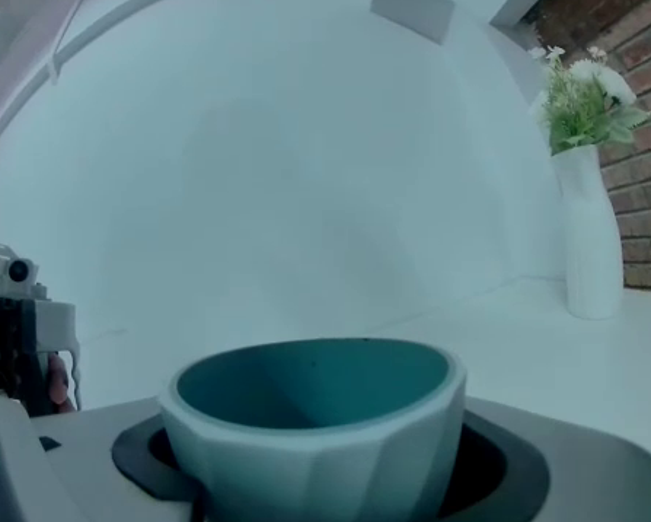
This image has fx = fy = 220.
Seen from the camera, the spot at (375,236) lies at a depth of 17 inches.
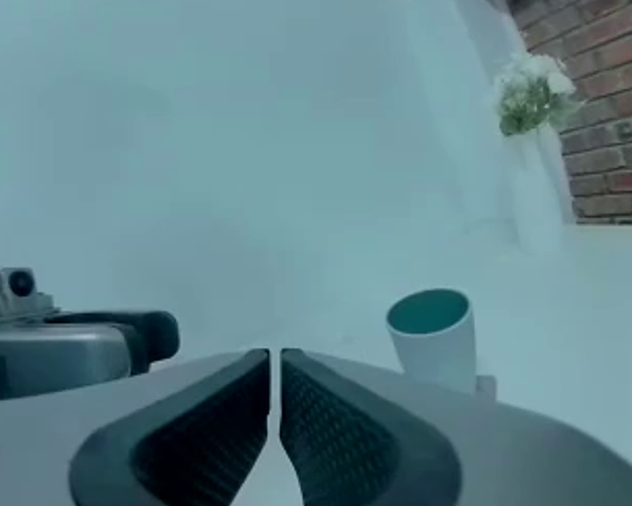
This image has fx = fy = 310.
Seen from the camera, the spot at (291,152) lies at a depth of 24 inches.
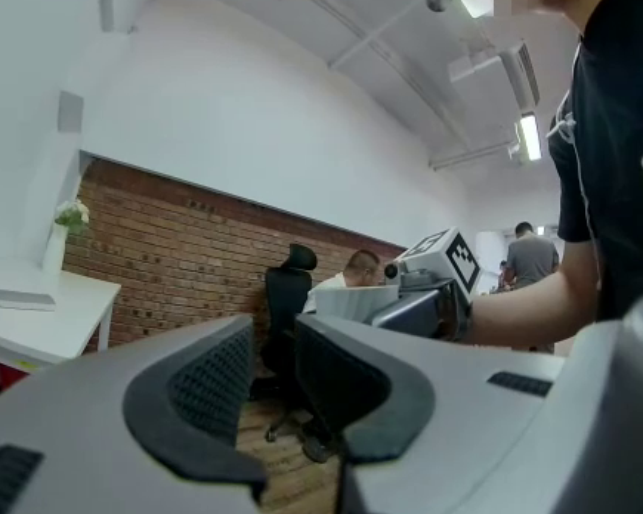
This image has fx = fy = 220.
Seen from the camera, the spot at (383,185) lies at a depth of 92 inches.
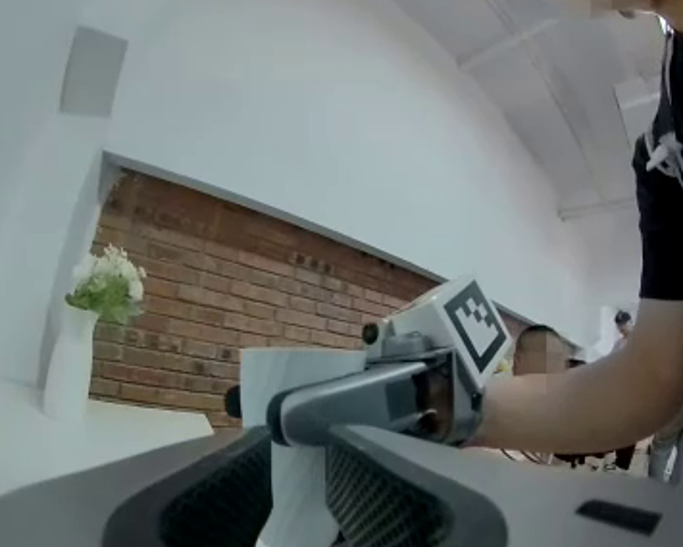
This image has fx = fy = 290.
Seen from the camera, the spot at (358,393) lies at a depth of 5 inches.
